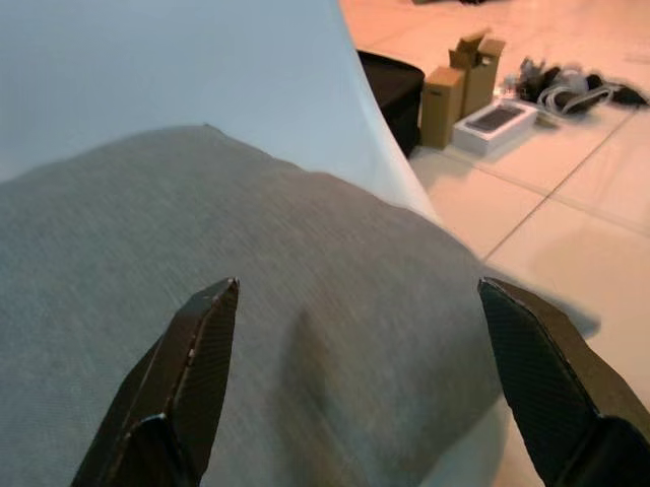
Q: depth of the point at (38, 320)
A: From the viewpoint of this photo, the point at (38, 320) is 6.7 inches away.
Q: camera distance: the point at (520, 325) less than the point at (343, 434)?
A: yes
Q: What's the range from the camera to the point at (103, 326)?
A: The photo places the point at (103, 326) at a depth of 6.6 inches.
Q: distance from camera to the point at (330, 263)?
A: The point at (330, 263) is at a depth of 7.6 inches.
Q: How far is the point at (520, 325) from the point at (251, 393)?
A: Taking depth into account, the point at (520, 325) and the point at (251, 393) are 4.2 inches apart.
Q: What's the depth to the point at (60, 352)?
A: From the lens, the point at (60, 352) is about 6.3 inches away.
